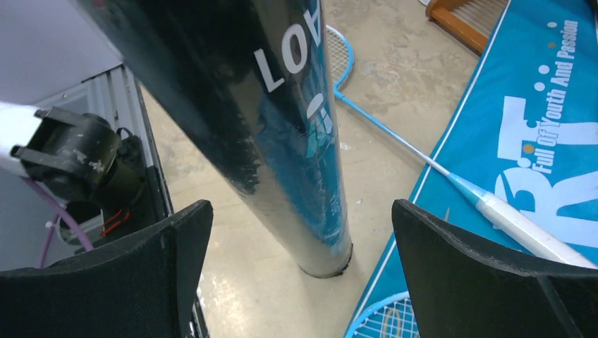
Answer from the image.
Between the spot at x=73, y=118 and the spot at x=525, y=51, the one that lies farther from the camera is the spot at x=525, y=51.
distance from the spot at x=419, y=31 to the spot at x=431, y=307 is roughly fifty-two centimetres
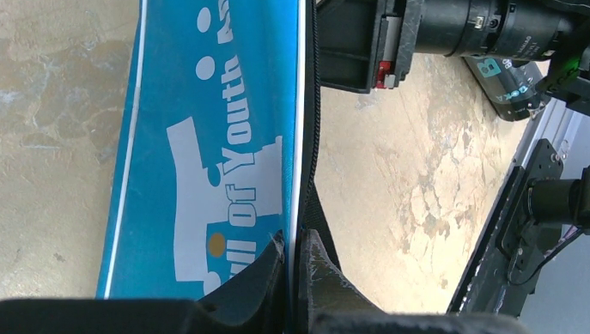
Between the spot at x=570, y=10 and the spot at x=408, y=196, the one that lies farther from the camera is the spot at x=408, y=196.
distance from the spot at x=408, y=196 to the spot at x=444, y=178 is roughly seven centimetres
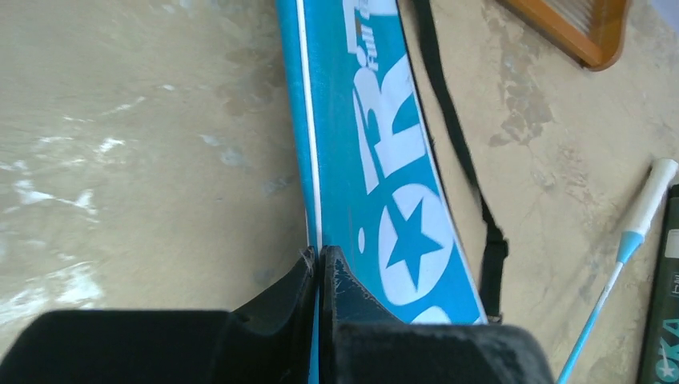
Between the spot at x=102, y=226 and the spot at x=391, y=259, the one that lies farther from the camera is the spot at x=391, y=259.
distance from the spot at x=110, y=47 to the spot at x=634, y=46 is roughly sixty-five centimetres
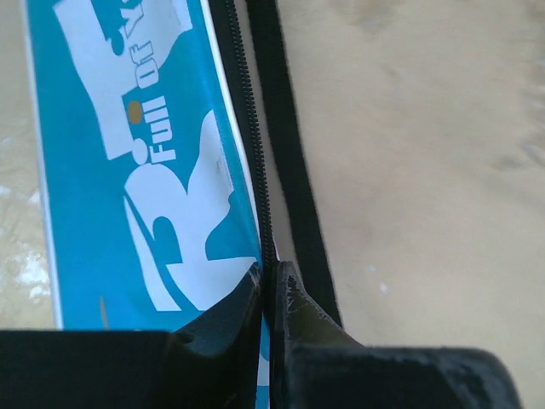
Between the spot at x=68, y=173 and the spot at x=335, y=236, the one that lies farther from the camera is the spot at x=335, y=236.
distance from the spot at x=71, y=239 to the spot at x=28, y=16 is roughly fourteen centimetres
